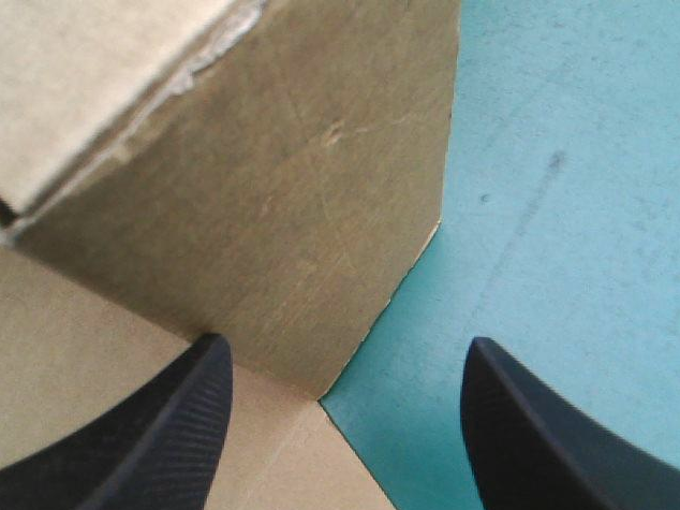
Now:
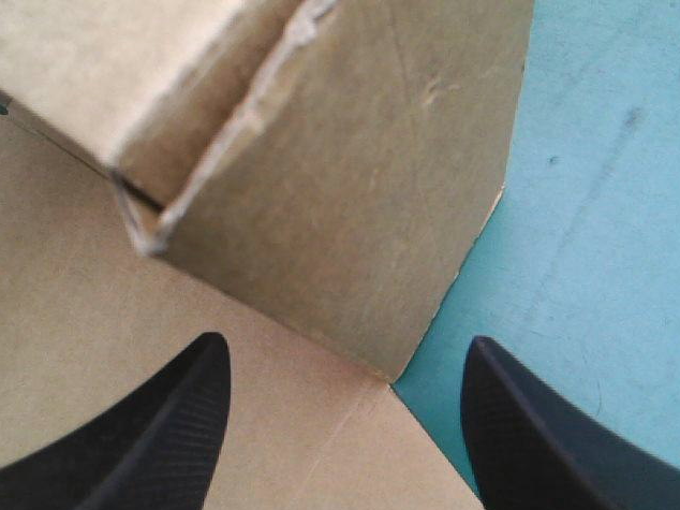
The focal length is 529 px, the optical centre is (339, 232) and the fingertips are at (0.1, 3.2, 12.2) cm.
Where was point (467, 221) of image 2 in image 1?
[394, 251]
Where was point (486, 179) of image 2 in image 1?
[414, 213]
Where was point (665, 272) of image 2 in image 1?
[584, 306]
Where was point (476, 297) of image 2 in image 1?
[411, 327]
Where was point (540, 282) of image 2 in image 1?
[470, 314]
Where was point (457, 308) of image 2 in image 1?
[391, 336]
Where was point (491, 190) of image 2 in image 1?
[423, 224]
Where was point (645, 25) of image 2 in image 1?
[569, 76]
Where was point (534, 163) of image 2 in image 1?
[467, 200]
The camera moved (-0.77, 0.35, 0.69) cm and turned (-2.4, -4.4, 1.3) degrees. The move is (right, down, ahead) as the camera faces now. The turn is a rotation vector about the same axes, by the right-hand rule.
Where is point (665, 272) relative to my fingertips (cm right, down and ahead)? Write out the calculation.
In image 1: (584, 306)
Lens distortion: small
Corrected for the turn = (584, 306) rotated by (2.4, 4.4, -1.3) degrees = (635, 280)
Disparity in x = 635 - 665 = -30 px
Pixels from centre = 635 - 339 = 296 px
Depth = (focal length · move right - pixels from centre · move ahead) / disparity = (529 · (-0.77) - 296 · 0.69) / (-30) = (-407.33 - 204.24) / (-30) = -611.57 / (-30) = 20.4 cm
Right of the camera ≈ 12.4 cm
Down from the camera ≈ 1.5 cm
From the fingertips = (right, down, depth) - fingertips = (12.4, 1.5, 20.4) - (0.1, 3.2, 12.2) = (12.3, -1.7, 8.2) cm
If I closed now, would that point be between the fingertips? no
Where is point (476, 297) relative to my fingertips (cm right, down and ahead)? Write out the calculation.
In image 1: (411, 327)
Lens distortion: small
Corrected for the turn = (411, 327) rotated by (2.4, 4.4, -1.3) degrees = (454, 303)
Disparity in x = 454 - 476 = -22 px
Pixels from centre = 454 - 339 = 115 px
Depth = (focal length · move right - pixels from centre · move ahead) / disparity = (529 · (-0.77) - 115 · 0.69) / (-22) = (-407.33 - 79.35) / (-22) = -486.68 / (-22) = 22.1 cm
Right of the camera = (x - centre x) · depth / focal length = (476 - 339) · 22.1 / 529 = 5.7 cm
Down from the camera = (y - centre y) · depth / focal length = (297 - 232) · 22.1 / 529 = 2.7 cm
From the fingertips = (right, down, depth) - fingertips = (5.7, 2.7, 22.1) - (0.1, 3.2, 12.2) = (5.6, -0.5, 9.9) cm
If I closed now, would that point be between the fingertips? no
